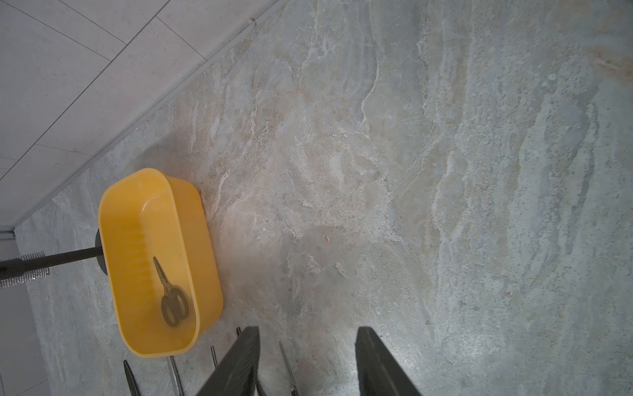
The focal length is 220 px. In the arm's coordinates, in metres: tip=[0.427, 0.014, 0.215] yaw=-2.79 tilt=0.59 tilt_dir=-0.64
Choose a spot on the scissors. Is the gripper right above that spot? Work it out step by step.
Scissors: at (174, 307)
Where the gripper would land: (363, 255)
Gap right in the image: about -0.318 m
Gap up in the image: about -0.102 m
Image right, in the arm's axes = (cos(yaw), sin(yaw)) = (cos(-2.79), sin(-2.79)) = (-0.939, -0.344)
Image up, in the arm's axes = (-sin(yaw), cos(yaw)) = (0.344, -0.939)
Move = gap right * image right + gap up * image up = -0.318 * (-0.939, -0.344) + (-0.102) * (0.344, -0.939) = (0.264, 0.205) m
Target = tip + move = (0.427, 0.014) + (0.264, 0.205) = (0.691, 0.219) m
Distance to move = sqrt(0.264^2 + 0.205^2) = 0.334 m
Lined up (within 0.02 m)? 0.334 >= 0.02, so no
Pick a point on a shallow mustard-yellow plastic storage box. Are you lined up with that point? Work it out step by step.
Shallow mustard-yellow plastic storage box: at (152, 221)
Where the gripper would land: (363, 255)
Gap right in the image: about -0.374 m
Gap up in the image: about 0.036 m
Image right, in the arm's axes = (cos(yaw), sin(yaw)) = (cos(-2.79), sin(-2.79)) = (-0.939, -0.344)
Image up, in the arm's axes = (-sin(yaw), cos(yaw)) = (0.344, -0.939)
Move = gap right * image right + gap up * image up = -0.374 * (-0.939, -0.344) + 0.036 * (0.344, -0.939) = (0.364, 0.095) m
Target = tip + move = (0.427, 0.014) + (0.364, 0.095) = (0.791, 0.109) m
Distance to move = sqrt(0.364^2 + 0.095^2) = 0.376 m
Lined up (within 0.02 m)? 0.376 >= 0.02, so no
